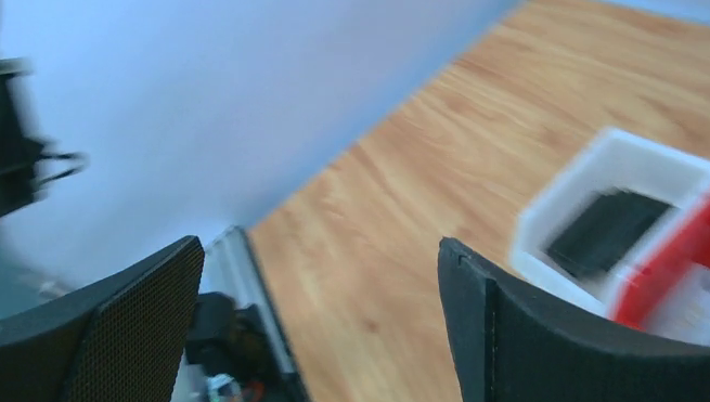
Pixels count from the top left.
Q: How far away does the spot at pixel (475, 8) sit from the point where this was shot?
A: 863 millimeters
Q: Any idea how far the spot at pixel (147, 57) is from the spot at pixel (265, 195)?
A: 324 millimeters
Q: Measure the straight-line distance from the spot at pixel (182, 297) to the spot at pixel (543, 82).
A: 693 millimeters
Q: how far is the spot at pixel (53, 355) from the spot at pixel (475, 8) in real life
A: 921 millimeters
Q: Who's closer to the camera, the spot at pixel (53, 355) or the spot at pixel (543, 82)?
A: the spot at pixel (53, 355)
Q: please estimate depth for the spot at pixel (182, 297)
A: 130 millimeters
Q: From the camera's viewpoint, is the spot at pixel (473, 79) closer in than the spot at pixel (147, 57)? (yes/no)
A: no
